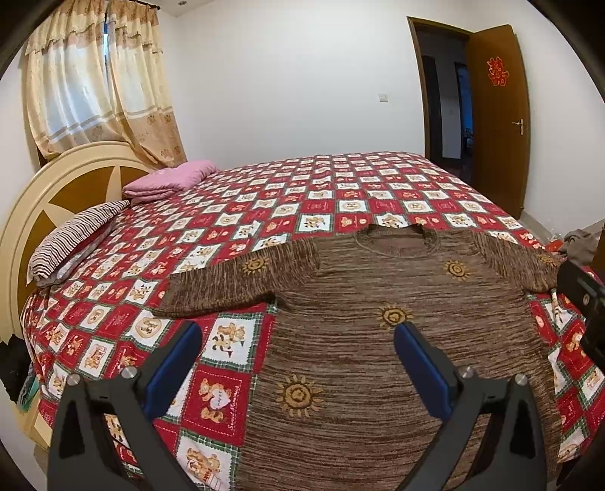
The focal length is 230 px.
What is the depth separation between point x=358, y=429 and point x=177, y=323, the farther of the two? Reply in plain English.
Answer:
Close to 16.1 cm.
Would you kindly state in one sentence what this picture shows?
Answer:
The picture shows a brown long-sleeved knit top spread out on a bed with a red patterned cover, with a gripper's two fingers in the foreground.
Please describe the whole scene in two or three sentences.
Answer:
A bedroom with white walls contains a bed with a curved headboard, covered by a red, white and green patchwork-patterned spread, on which a brown knit garment with sun-like motifs is laid out flat. A striped pillow and a folded pink textile rest near the headboard, beneath a window with cream and gold curtains, while a brown door with a red decoration stands open in the background. Two dark gripper fingers with blue pads are visible in the foreground.
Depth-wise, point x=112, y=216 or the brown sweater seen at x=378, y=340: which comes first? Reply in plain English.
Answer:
The brown sweater seen at x=378, y=340, it seems.
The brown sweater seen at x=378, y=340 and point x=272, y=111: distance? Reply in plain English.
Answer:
That's roughly 222.4 cm.
